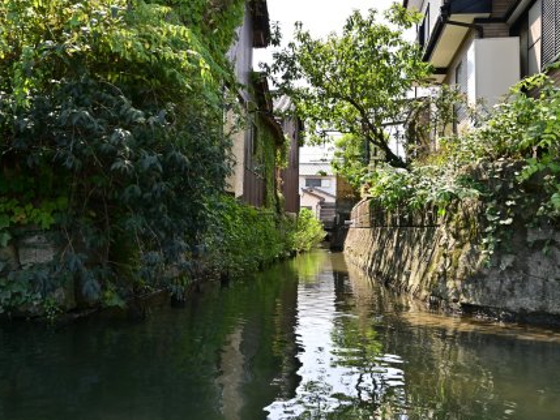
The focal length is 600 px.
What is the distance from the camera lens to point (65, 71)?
6.67 meters

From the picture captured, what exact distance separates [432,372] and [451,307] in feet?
10.8

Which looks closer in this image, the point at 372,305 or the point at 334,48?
the point at 372,305

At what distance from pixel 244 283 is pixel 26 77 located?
720cm

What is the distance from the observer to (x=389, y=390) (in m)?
4.46

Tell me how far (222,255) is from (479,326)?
6.14m

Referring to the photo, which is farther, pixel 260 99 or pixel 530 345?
pixel 260 99

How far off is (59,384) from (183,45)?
4364 millimetres

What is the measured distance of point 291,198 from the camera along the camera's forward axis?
36544mm

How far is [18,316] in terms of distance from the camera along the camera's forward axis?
716cm

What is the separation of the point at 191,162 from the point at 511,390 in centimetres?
429

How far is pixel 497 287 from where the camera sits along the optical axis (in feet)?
24.5

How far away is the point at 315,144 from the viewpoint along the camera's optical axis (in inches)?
761

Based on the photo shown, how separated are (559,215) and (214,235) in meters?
4.57

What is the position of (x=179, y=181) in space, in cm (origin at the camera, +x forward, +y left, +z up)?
(694, 115, 32)

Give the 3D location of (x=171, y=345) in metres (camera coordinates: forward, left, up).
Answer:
(6.08, 1.09, -1.37)

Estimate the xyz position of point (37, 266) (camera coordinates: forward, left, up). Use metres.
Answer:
(6.67, 2.66, -0.63)

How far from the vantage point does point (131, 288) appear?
830 cm

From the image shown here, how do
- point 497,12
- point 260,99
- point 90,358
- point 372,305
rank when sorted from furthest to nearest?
point 260,99
point 497,12
point 372,305
point 90,358

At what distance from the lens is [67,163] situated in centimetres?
616

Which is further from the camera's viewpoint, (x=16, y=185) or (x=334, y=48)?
(x=334, y=48)

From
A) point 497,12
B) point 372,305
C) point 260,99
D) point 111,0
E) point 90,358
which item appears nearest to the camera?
point 90,358

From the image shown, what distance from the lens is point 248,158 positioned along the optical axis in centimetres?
1975
